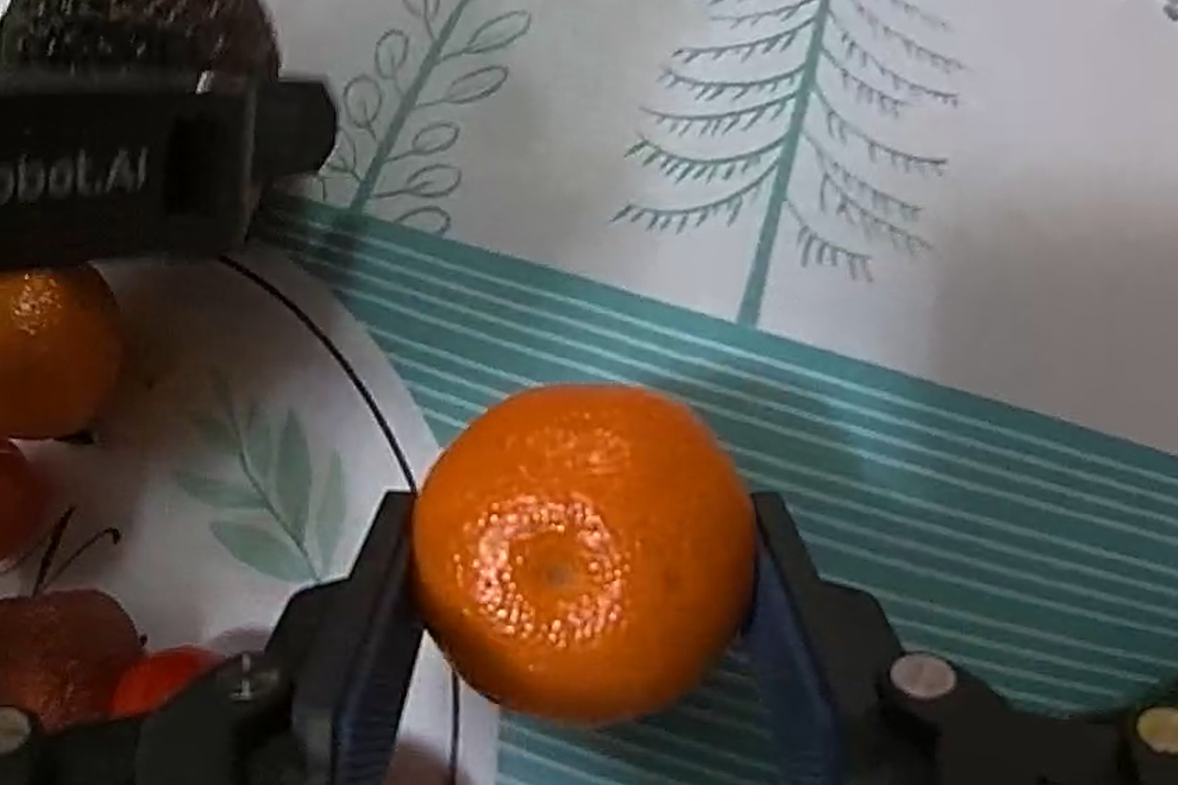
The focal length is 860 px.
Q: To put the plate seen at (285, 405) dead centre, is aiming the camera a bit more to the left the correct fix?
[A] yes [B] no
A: A
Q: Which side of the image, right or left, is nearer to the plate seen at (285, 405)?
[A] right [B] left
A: B
